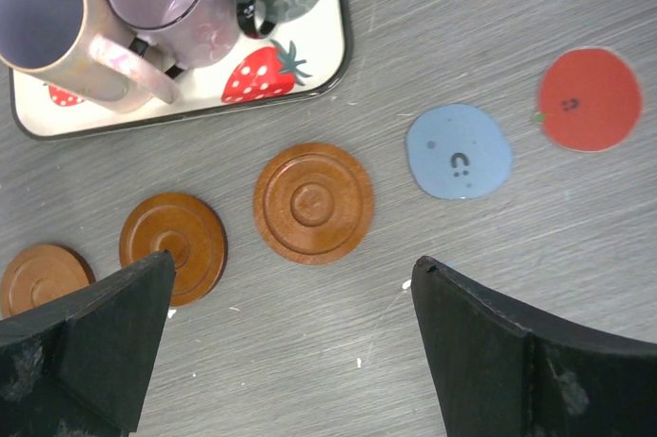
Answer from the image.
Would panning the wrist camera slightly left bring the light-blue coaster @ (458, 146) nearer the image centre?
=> No
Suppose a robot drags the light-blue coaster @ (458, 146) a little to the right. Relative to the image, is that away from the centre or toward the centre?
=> Away from the centre
